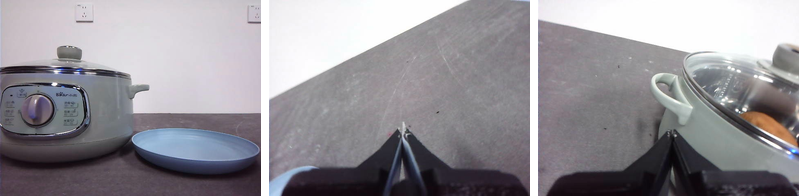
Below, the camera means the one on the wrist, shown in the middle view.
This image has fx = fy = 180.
Where do I need to move, side to side and up and down, to be pointing at the plate located at (285, 177)? Left by 7.5 inches, down by 6.2 inches
I need the approach-axis distance from the fingertips to the plate located at (285, 177). 4.6 inches
